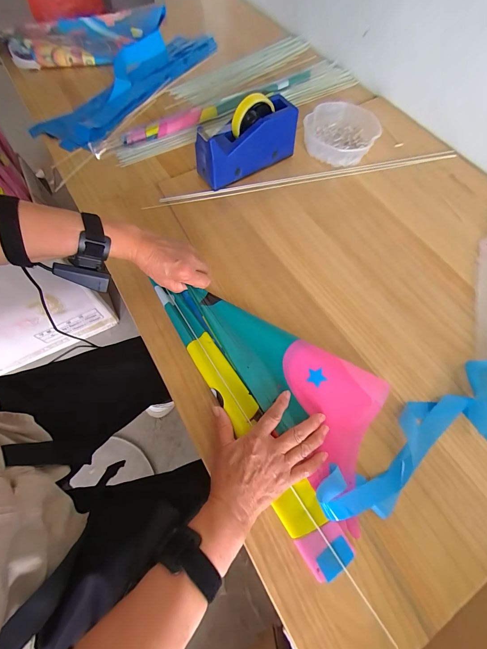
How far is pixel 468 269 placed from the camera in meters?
0.50

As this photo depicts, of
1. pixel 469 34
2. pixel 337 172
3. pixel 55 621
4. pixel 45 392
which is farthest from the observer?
pixel 469 34

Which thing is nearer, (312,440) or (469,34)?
(312,440)

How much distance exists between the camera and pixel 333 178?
23.60 inches

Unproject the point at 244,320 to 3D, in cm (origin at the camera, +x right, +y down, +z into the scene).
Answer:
(0.1, -0.5, 44.3)

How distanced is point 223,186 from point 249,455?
0.49 meters

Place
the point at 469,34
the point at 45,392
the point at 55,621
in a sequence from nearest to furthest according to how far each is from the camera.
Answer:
1. the point at 55,621
2. the point at 45,392
3. the point at 469,34

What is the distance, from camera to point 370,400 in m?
0.39

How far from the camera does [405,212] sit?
0.55m

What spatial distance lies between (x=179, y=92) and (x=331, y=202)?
1.686 feet

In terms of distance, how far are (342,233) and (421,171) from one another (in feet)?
0.87

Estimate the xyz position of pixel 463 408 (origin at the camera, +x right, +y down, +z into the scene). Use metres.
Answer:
(0.304, 0.117, 0.395)

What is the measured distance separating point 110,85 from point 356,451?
3.313 feet

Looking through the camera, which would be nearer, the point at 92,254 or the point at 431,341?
the point at 92,254

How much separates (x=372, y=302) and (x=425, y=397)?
0.536 feet

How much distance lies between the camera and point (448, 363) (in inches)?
17.20

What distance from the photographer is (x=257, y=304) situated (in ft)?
1.52

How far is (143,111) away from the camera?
2.317 feet

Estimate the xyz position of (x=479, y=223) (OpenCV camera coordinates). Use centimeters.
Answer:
(45.4, -19.5, 54.2)

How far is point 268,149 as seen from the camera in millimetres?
557

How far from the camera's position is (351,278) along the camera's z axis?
1.629 ft

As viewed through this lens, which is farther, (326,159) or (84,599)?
(326,159)

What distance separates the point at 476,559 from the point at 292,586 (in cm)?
21.6
